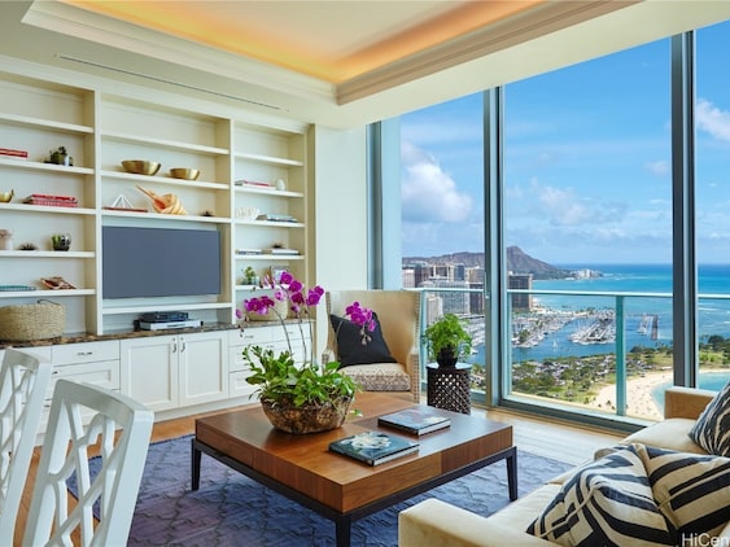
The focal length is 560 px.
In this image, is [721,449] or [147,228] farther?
[147,228]

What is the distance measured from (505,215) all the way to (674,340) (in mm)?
1592

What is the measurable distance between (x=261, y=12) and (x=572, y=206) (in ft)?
8.93

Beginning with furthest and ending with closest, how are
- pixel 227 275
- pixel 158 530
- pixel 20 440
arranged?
pixel 227 275, pixel 158 530, pixel 20 440

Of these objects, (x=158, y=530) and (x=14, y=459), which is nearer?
(x=14, y=459)

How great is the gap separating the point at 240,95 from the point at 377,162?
5.75 feet

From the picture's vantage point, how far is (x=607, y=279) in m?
4.24

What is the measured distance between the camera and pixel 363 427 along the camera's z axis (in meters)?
2.77

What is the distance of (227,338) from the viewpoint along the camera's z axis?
15.5ft

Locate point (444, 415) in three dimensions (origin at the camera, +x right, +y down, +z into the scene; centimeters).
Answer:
(41, 74, 291)

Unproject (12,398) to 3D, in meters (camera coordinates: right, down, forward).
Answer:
(-0.99, 0.35, 1.59)

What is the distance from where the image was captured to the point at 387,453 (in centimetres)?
229

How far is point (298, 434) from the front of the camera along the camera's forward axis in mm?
2623

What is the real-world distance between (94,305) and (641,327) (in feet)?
13.2

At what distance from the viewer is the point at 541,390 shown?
4513mm

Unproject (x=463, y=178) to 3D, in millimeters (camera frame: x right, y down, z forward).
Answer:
(900, -870, 5114)

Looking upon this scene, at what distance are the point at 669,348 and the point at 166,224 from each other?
400cm

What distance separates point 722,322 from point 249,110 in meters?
4.02

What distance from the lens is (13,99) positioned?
4036mm

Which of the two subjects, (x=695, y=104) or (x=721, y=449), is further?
(x=695, y=104)

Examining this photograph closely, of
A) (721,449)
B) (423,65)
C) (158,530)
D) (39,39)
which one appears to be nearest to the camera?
(721,449)

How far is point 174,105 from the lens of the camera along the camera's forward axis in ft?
15.0

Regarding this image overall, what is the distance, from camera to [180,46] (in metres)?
3.84
